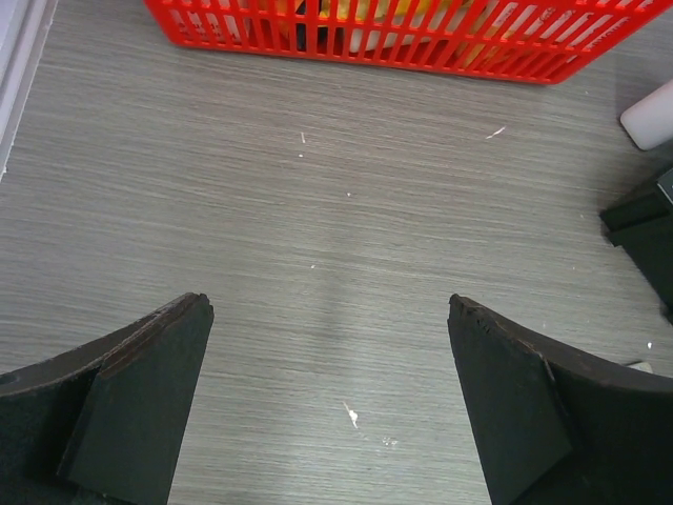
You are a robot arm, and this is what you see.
From the viewpoint of this photo, the spot at pixel <272, 19> is 32 cm away.
The spot at pixel <525, 309> appears at a camera distance of 36 cm.
Measured from the camera, the spot at pixel <645, 166> is 40 cm away.
The spot at pixel <5, 346> and the spot at pixel <509, 200> differ in depth, and the closer of them is the spot at pixel <5, 346>.
